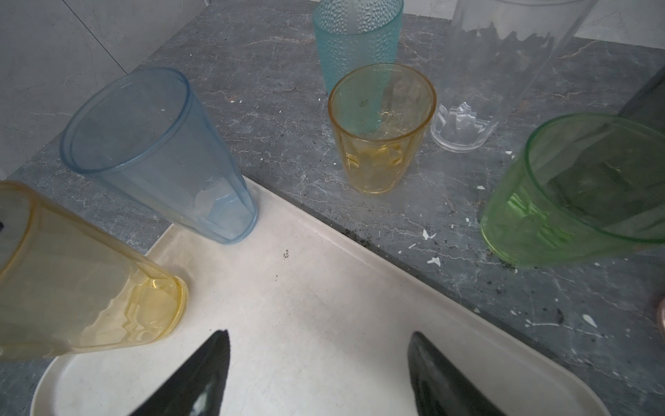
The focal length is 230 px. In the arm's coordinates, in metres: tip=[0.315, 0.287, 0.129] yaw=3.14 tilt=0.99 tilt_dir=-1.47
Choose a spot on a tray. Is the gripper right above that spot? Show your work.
Tray: pixel (319, 311)
Spot straight below the gripper: (336, 344)
Error right in the picture ~ -0.014 m
Error up in the picture ~ 0.024 m
Picture right, in the arm's axes = (cos(yaw), sin(yaw)) = (cos(3.14), sin(3.14)) = (-1.000, 0.002)
Picture up, in the arm's axes = (-sin(yaw), cos(yaw)) = (-0.002, -1.000)
Move = error right * picture right + error up * picture up = -0.014 * (-1.000, 0.002) + 0.024 * (-0.002, -1.000) = (0.014, -0.024) m
Target = tip + move = (0.315, 0.287) + (0.014, -0.024) = (0.329, 0.263) m
Distance to move = sqrt(0.014**2 + (-0.024)**2) = 0.028 m
Lined up (within 0.02 m)? 0.028 >= 0.02, so no
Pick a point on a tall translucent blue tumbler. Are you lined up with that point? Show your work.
Tall translucent blue tumbler: pixel (156, 143)
Spot straight below the gripper: (336, 344)
Error right in the picture ~ -0.081 m
Error up in the picture ~ 0.087 m
Picture right, in the arm's axes = (cos(yaw), sin(yaw)) = (cos(3.14), sin(3.14)) = (-1.000, 0.002)
Picture up, in the arm's axes = (-sin(yaw), cos(yaw)) = (-0.002, -1.000)
Move = error right * picture right + error up * picture up = -0.081 * (-1.000, 0.002) + 0.087 * (-0.002, -1.000) = (0.081, -0.087) m
Target = tip + move = (0.315, 0.287) + (0.081, -0.087) = (0.396, 0.200) m
Distance to move = sqrt(0.081**2 + (-0.087)**2) = 0.119 m
Lined up (within 0.02 m)? 0.119 >= 0.02, so no
